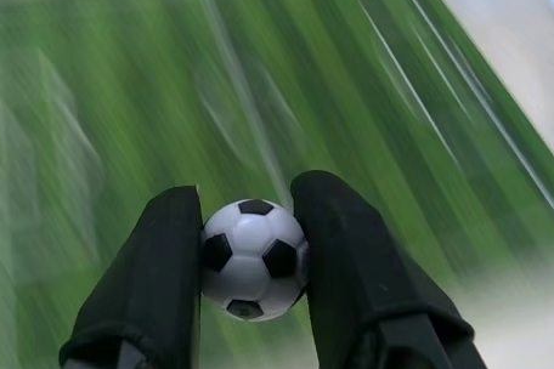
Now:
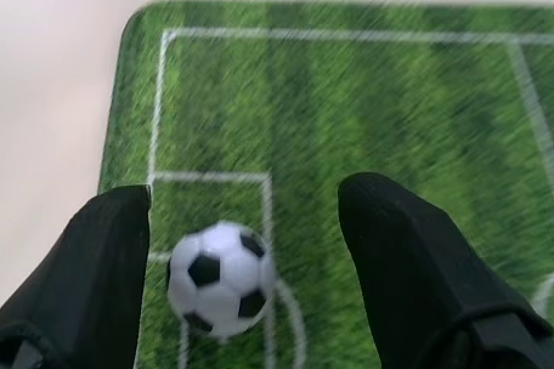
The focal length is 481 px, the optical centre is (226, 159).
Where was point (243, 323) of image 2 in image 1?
moved
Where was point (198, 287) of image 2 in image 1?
moved
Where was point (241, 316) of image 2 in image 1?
moved
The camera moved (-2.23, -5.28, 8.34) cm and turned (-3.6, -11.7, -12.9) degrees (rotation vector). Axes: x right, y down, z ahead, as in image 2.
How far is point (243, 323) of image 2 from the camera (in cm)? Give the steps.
In image 1: it moved, so can't triangulate
Depth ≈ 10.1 cm
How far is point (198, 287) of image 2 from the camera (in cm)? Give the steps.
In image 1: it moved, so can't triangulate
Depth ≈ 9.8 cm
